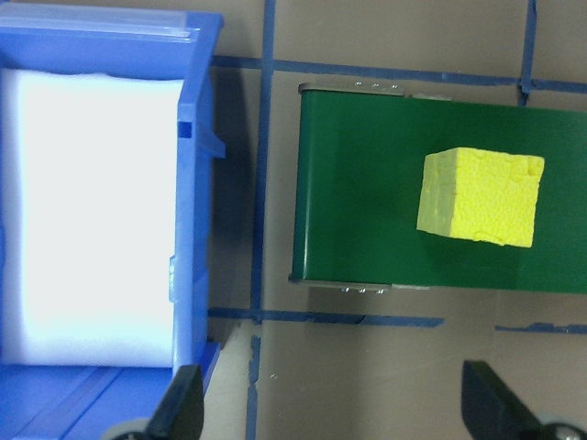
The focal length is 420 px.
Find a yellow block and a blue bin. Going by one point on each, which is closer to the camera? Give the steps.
Yellow block: at (480, 192), depth ≈ 28.4 cm
Blue bin: at (48, 402), depth ≈ 32.3 cm
Compare the depths: 28.4 < 32.3
Closer: yellow block
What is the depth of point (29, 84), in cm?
35.7
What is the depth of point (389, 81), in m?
0.39
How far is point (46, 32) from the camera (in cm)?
31.7
